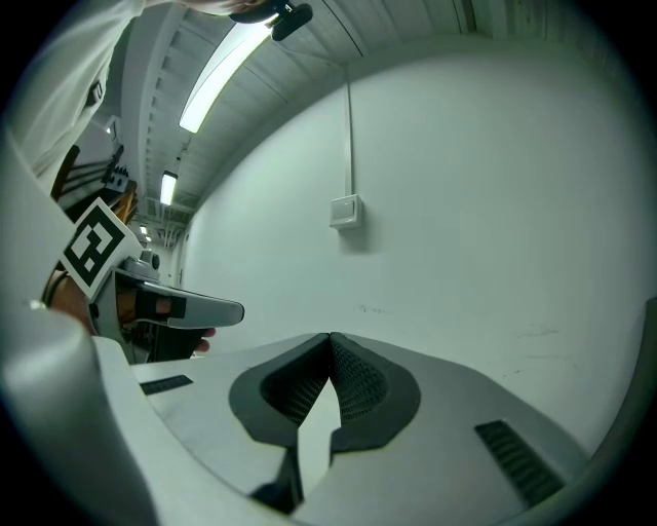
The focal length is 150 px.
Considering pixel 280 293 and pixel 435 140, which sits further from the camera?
pixel 280 293

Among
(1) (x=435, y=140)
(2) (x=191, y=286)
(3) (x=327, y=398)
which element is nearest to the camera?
(1) (x=435, y=140)

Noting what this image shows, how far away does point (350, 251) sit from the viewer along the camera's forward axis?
1.475ft

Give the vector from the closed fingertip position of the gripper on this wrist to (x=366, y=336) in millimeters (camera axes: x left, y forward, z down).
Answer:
(-108, 278, 151)

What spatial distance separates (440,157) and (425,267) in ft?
1.04

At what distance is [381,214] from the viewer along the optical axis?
41.4 centimetres

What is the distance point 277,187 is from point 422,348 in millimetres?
861

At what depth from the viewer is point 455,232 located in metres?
0.30

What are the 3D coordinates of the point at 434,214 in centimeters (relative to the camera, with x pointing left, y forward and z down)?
(-26.2, 33.5, -11.4)

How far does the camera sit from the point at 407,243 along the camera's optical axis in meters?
0.37

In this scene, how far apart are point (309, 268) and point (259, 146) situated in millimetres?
1191

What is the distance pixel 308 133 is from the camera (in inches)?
26.51

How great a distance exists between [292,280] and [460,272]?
51.6 cm

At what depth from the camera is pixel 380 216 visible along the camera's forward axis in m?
0.41

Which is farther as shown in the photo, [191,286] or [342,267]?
[191,286]

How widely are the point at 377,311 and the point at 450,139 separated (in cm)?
54.4

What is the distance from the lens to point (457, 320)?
0.28m

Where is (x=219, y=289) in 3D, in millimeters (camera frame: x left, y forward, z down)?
(821, 1008, 217)

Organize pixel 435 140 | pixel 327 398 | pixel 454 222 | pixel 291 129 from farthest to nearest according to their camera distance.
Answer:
pixel 291 129
pixel 327 398
pixel 435 140
pixel 454 222

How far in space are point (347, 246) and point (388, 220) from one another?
0.14 meters

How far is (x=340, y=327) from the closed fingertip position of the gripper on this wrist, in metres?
0.36

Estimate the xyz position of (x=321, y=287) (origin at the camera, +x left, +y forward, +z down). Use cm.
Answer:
(2.4, 48.6, 8.6)

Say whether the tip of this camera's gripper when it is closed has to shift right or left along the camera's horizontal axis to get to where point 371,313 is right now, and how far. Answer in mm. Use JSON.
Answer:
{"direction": "right", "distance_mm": 117}

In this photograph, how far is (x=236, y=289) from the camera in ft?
2.70

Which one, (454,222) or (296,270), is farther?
(296,270)

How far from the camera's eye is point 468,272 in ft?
0.91

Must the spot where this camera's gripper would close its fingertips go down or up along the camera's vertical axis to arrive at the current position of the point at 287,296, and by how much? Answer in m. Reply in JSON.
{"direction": "down", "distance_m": 0.084}
